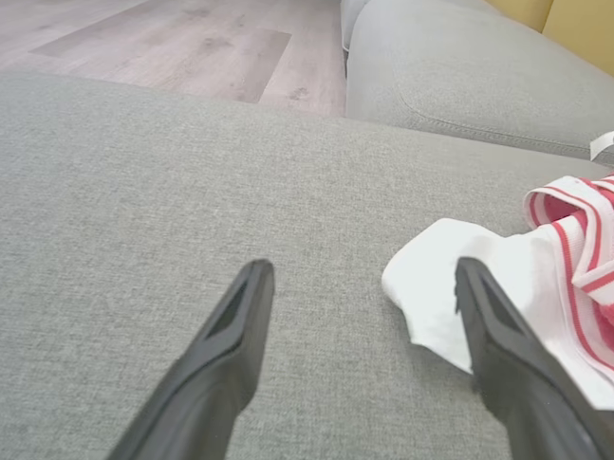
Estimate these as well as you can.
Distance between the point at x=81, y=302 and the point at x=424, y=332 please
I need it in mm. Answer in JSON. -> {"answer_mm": 140}
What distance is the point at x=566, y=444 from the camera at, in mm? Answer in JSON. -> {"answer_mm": 60}
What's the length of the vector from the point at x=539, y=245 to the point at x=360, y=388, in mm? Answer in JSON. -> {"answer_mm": 107}
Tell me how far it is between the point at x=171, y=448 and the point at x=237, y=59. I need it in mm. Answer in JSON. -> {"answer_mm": 1875}
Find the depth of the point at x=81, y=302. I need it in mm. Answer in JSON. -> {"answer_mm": 199}
